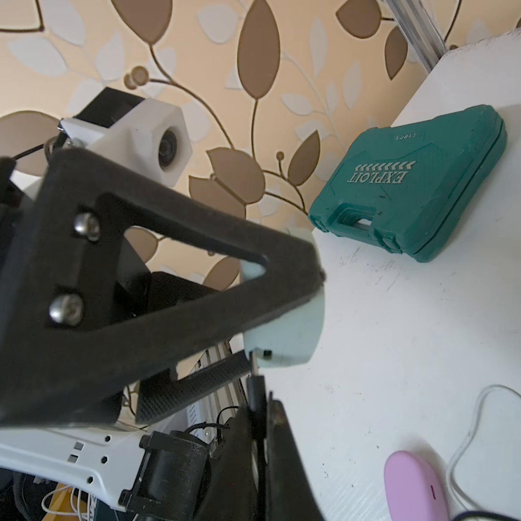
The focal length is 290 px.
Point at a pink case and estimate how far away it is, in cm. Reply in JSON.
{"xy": [417, 502], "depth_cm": 22.9}
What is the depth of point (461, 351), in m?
0.280
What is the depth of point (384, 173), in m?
0.428
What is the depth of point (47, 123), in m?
0.467
